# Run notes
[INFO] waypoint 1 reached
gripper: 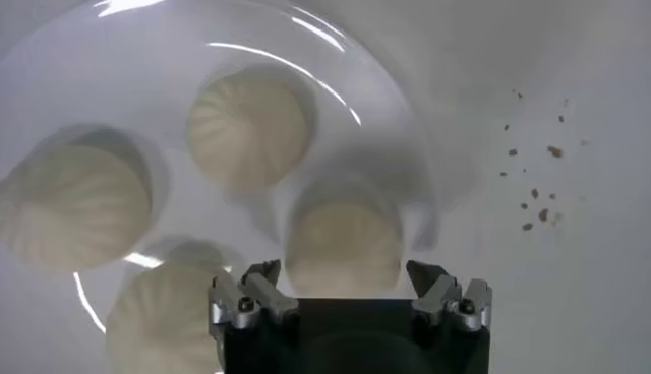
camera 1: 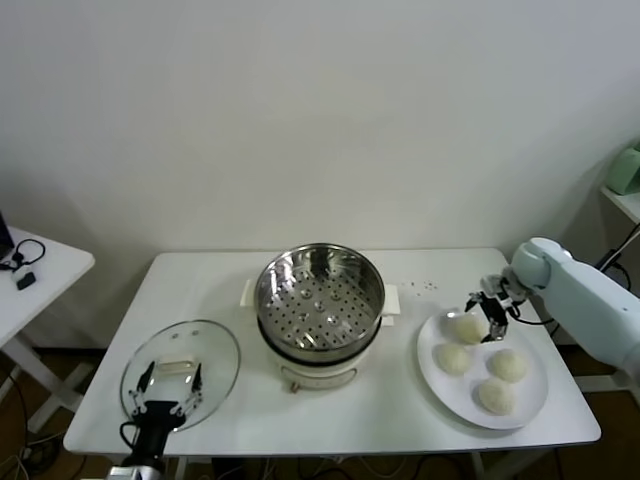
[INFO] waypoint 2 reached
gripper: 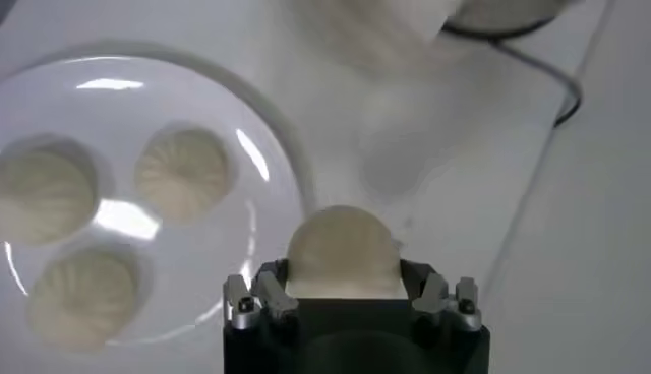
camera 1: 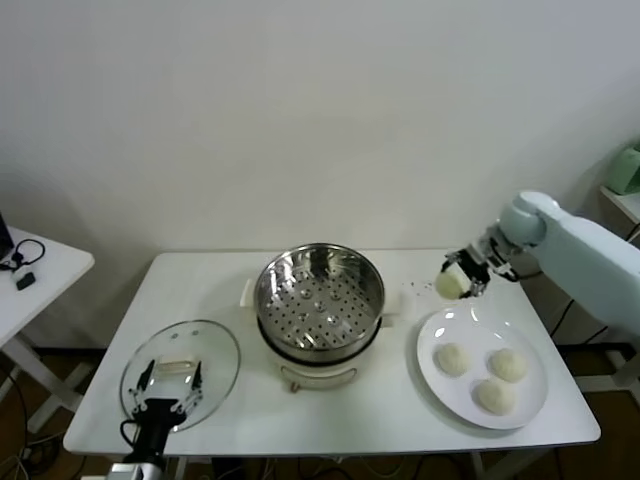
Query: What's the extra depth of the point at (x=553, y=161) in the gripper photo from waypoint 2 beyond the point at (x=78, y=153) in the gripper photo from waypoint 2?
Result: Roughly 19.0cm.
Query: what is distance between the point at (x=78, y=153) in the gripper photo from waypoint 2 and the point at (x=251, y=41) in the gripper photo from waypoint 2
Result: About 21.3cm apart.
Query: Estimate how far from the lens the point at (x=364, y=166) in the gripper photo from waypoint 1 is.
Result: Close to 25.5cm.
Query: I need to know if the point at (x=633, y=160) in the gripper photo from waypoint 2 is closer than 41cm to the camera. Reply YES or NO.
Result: NO
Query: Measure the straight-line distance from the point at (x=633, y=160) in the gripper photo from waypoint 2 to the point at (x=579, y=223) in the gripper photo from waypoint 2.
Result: It's about 13.5cm.
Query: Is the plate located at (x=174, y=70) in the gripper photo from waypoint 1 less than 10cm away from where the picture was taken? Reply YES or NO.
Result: NO
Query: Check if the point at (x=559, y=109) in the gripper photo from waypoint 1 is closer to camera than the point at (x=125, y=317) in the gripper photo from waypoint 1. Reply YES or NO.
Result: NO
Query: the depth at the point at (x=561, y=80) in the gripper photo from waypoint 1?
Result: That's 29.0cm.
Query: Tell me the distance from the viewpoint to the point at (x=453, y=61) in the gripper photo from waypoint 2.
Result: Its depth is about 46.2cm.
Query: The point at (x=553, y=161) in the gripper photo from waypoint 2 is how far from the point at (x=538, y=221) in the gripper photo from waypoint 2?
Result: approx 9.8cm
